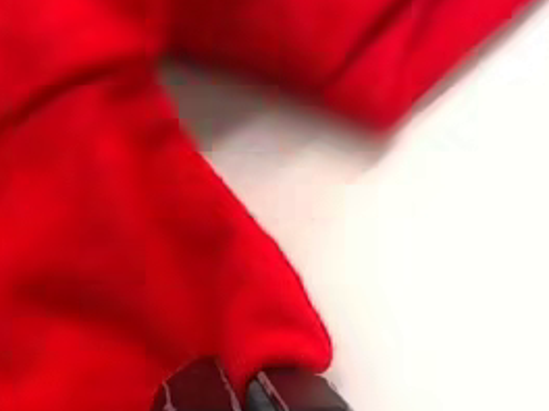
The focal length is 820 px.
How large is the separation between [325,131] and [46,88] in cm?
4.2

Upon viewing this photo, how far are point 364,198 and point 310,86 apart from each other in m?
0.02

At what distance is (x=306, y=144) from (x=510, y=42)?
33 mm

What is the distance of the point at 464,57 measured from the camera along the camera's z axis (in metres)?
0.13

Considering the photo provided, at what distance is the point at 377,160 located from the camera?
12.7 centimetres

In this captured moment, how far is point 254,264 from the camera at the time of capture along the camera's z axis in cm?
9.7

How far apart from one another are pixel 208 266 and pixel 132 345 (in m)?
0.01

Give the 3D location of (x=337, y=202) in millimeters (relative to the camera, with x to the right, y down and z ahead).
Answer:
(9, 0, 125)

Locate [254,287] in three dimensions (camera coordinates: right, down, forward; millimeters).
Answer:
(-2, 9, 95)

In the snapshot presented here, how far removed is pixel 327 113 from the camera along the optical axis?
0.423ft

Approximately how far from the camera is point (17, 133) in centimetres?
11.3

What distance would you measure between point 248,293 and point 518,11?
0.211ft

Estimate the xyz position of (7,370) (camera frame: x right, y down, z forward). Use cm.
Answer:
(-3.5, 2.1, 10.2)

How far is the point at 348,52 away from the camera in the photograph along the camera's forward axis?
0.384ft

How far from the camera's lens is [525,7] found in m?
0.13

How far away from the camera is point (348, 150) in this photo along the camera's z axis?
12.8 cm

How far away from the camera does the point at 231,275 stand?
98 mm

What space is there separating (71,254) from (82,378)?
17 mm
